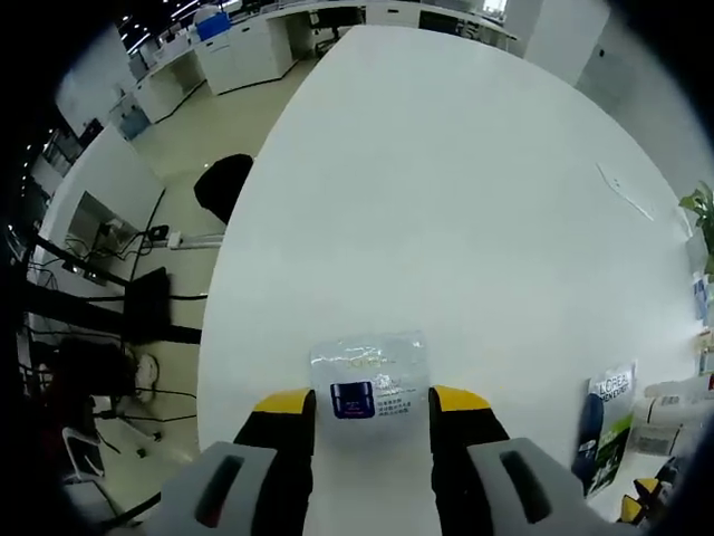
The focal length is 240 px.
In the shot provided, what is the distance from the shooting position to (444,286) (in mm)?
137

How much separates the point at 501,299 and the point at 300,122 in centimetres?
23.2

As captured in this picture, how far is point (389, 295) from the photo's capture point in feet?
0.446

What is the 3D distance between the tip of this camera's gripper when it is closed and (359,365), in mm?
5

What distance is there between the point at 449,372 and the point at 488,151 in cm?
19.2

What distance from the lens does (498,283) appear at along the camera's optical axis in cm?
13.8

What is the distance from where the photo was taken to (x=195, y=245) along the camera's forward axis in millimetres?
957

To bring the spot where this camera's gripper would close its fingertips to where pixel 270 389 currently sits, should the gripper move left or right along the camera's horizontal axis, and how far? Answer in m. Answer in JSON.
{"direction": "left", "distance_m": 0.054}

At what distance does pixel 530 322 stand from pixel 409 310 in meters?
0.086

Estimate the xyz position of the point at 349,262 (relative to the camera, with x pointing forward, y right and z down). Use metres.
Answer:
(0.142, -0.011, -0.012)

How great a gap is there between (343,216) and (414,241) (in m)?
0.050

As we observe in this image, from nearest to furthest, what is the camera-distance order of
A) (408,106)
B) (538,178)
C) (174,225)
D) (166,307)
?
1. (538,178)
2. (408,106)
3. (166,307)
4. (174,225)

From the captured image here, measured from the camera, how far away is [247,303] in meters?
0.135

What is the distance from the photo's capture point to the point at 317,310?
133mm

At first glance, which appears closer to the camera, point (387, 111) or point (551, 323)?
point (551, 323)

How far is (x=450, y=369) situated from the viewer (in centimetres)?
12.3

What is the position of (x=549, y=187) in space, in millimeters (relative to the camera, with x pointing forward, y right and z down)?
(165, 178, -93)

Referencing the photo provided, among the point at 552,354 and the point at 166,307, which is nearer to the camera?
the point at 552,354

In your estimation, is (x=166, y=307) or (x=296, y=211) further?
(x=166, y=307)

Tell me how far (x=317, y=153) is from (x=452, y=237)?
4.93 inches

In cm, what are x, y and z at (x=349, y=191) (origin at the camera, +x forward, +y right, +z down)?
(15.7, -1.3, -6.4)

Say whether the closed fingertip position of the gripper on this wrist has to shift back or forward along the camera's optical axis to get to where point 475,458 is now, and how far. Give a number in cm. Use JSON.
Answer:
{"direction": "back", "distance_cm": 7.3}

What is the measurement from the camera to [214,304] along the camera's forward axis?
13.4 cm

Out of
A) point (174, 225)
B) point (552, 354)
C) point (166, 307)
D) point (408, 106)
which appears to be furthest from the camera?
point (174, 225)

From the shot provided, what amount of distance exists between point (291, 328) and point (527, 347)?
150 millimetres

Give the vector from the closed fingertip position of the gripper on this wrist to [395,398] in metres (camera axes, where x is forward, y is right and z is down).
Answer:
(-0.005, 0.018, 0.014)

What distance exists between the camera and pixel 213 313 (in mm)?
132
